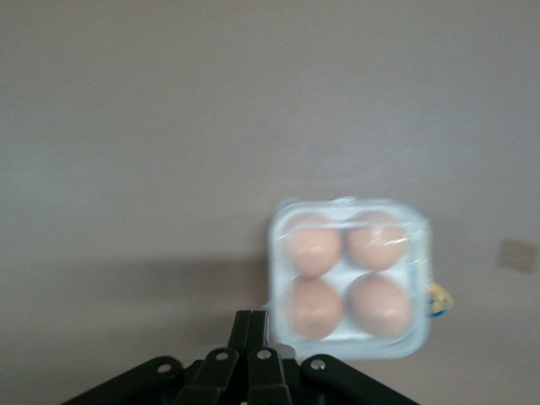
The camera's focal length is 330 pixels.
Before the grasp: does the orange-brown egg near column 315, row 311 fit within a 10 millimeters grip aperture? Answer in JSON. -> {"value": false}
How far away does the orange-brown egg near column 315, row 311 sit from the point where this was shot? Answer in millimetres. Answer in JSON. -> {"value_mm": 205}
